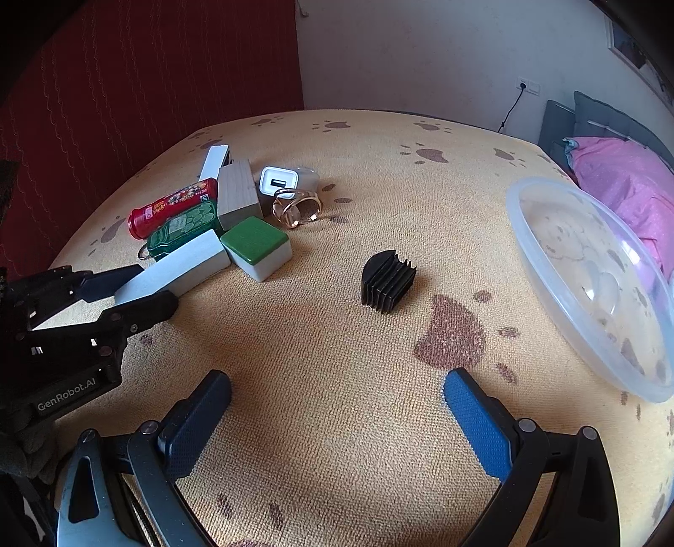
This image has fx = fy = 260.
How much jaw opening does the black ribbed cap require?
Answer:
1.0 inches
